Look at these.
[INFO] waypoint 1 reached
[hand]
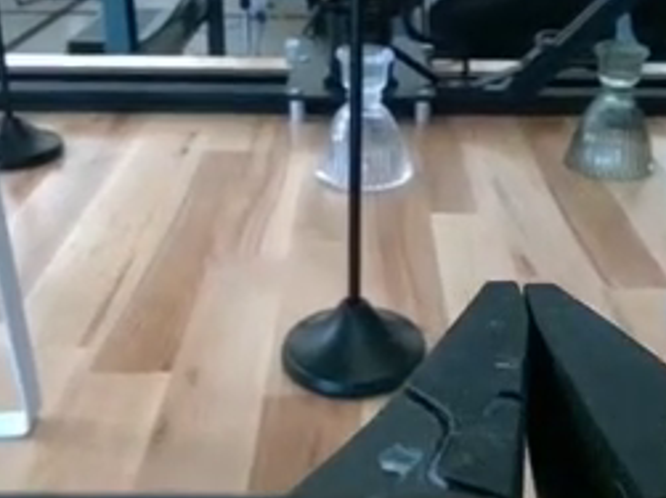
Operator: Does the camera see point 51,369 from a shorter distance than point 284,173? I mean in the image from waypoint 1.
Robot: yep
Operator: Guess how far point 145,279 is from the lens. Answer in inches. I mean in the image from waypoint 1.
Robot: 19.9
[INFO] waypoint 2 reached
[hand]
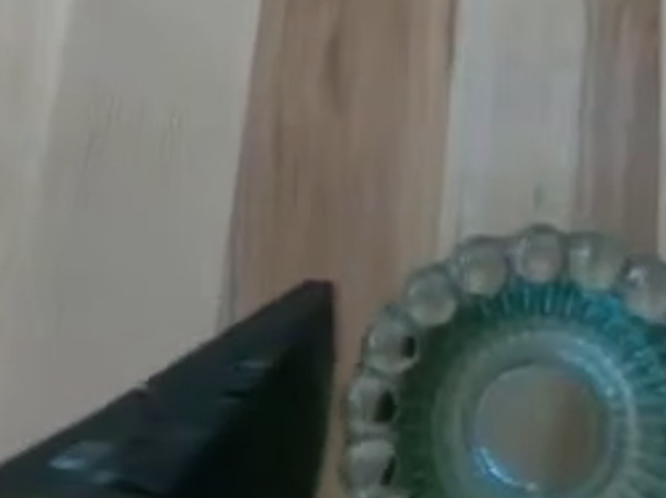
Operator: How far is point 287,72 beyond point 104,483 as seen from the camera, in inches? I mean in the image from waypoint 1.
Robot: 17.6
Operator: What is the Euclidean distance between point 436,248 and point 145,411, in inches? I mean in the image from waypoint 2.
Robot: 4.2
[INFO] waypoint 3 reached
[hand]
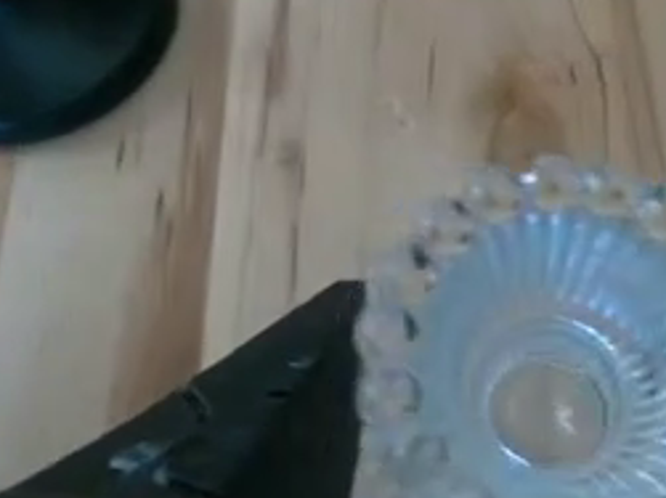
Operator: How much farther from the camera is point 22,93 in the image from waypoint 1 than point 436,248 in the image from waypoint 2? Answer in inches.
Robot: 23.8
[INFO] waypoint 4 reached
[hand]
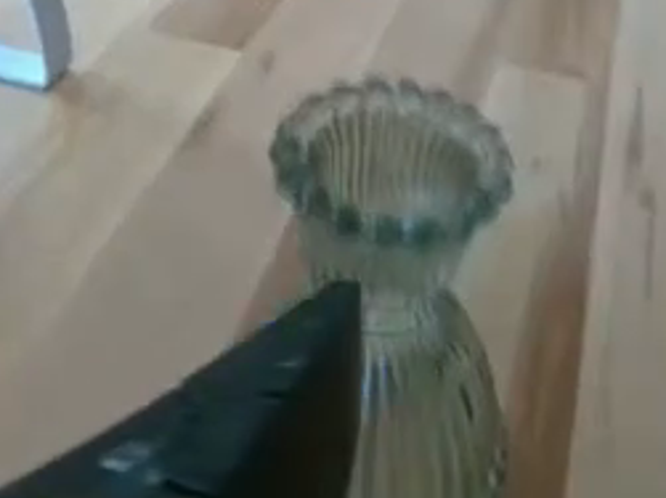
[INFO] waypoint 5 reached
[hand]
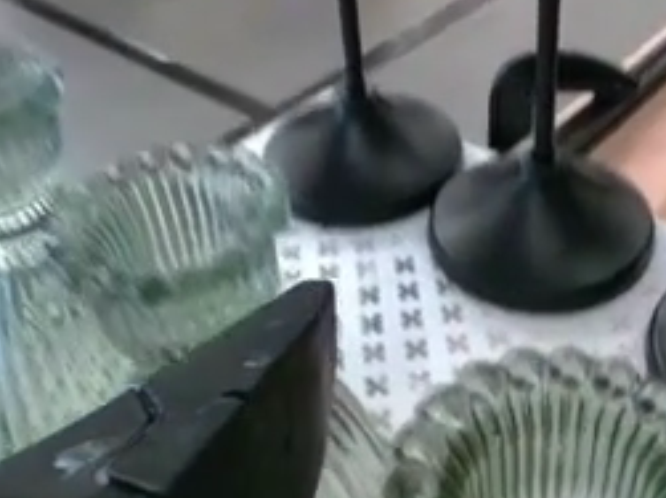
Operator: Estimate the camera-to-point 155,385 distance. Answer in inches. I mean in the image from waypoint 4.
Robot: 8.5
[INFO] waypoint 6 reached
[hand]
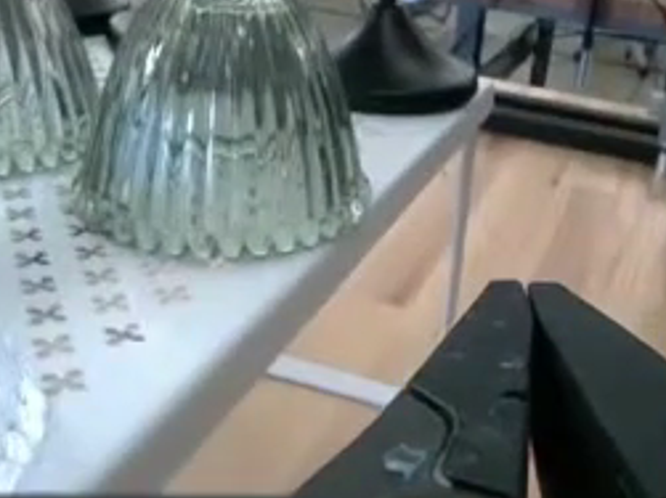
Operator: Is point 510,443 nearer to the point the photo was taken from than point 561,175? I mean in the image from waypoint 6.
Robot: yep
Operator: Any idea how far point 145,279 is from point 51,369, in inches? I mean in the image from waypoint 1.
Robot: 3.5
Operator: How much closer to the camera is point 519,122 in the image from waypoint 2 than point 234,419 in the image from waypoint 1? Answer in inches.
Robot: 8.4
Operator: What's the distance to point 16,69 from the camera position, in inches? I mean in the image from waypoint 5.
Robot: 7.7
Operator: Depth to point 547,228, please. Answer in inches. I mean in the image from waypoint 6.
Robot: 20.8
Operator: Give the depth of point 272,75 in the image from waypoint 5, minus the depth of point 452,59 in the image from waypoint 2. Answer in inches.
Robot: 89.2
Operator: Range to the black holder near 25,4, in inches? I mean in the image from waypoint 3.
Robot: 7.6
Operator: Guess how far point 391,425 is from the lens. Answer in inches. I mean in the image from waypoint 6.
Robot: 2.8
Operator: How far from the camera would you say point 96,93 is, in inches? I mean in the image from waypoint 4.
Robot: 11.6
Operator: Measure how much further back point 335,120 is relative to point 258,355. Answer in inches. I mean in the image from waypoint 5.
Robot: 8.1
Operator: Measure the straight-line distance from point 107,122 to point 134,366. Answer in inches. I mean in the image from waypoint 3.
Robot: 2.2
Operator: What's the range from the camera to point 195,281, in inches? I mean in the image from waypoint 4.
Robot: 9.4
